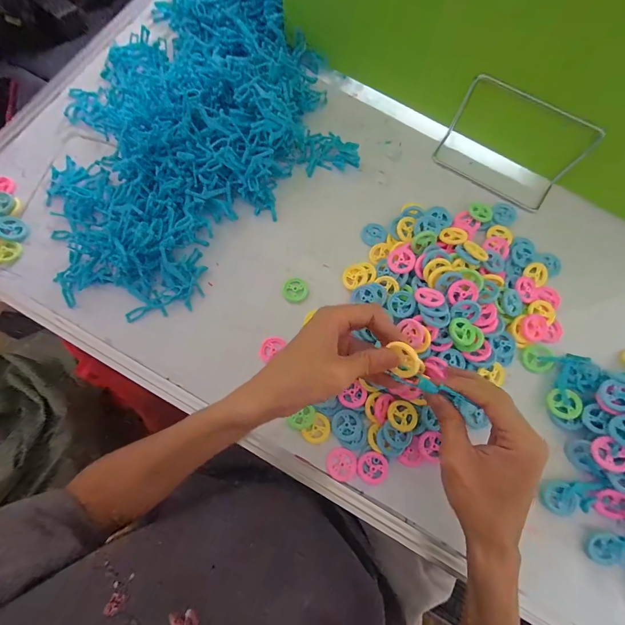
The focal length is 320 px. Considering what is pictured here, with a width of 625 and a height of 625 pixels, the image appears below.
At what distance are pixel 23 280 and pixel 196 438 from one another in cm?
30.5

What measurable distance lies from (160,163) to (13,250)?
0.202 m

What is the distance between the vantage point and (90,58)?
461mm

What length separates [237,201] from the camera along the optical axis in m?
0.385

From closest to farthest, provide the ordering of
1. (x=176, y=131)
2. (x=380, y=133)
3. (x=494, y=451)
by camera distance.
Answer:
(x=494, y=451) → (x=176, y=131) → (x=380, y=133)

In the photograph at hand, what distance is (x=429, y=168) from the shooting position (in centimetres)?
41.9

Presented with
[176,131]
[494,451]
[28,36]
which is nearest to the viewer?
[494,451]

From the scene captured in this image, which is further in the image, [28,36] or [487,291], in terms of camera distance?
[28,36]

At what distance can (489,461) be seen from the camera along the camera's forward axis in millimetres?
226

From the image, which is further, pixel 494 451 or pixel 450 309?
pixel 450 309

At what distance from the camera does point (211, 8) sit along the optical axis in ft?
1.429

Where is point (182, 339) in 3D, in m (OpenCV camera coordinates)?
(-0.159, 0.032, 0.391)

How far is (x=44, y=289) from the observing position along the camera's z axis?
0.366 m

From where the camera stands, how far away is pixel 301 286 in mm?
367

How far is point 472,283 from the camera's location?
330mm

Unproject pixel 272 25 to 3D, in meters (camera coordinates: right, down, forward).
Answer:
(-0.054, -0.386, 0.431)

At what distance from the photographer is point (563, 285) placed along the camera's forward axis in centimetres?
45.1

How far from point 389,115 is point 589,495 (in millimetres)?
487

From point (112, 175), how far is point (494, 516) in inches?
19.88

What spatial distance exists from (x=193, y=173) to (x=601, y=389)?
480 mm

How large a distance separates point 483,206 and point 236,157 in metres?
0.302

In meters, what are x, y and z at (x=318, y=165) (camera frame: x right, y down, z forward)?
(0.008, -0.190, 0.413)

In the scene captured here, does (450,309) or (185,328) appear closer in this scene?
(450,309)
